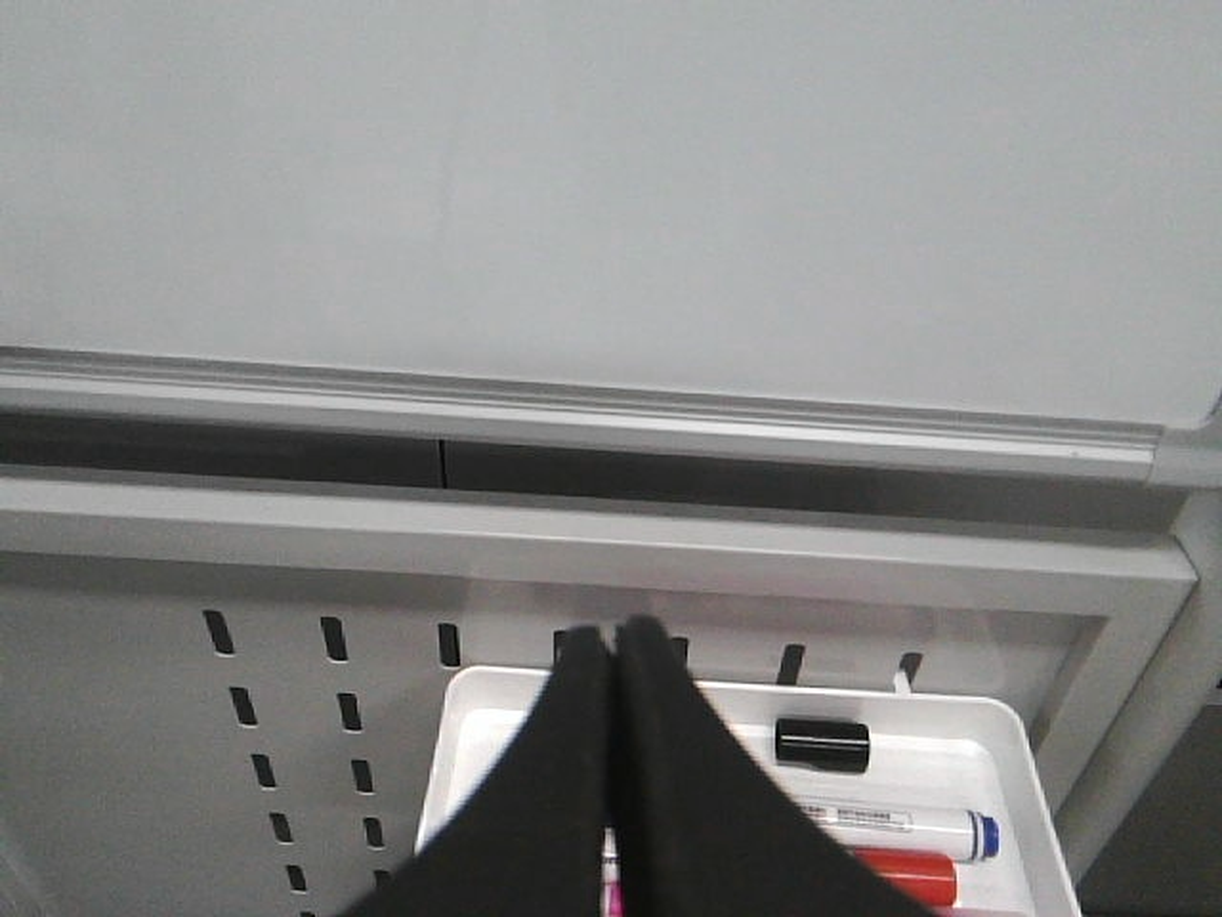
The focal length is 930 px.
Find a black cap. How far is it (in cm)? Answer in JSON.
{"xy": [820, 742], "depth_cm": 33.2}
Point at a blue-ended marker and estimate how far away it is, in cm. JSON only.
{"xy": [919, 828], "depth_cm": 30.5}
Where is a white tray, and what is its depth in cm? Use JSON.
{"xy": [938, 734], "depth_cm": 33.8}
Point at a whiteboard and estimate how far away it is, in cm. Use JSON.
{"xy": [613, 174], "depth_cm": 21.6}
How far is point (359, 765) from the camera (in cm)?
37.6
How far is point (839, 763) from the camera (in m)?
0.329
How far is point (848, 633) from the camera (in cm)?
32.2
